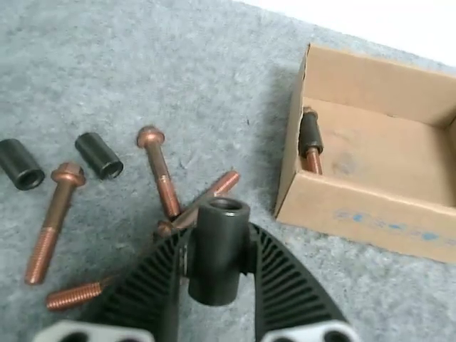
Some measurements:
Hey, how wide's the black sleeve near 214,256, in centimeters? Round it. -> 2 cm
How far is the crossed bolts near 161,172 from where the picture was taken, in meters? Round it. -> 0.22 m
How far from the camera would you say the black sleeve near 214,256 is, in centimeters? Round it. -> 11 cm
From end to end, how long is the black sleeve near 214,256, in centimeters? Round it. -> 4 cm
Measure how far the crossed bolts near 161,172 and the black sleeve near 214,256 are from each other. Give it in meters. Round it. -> 0.12 m
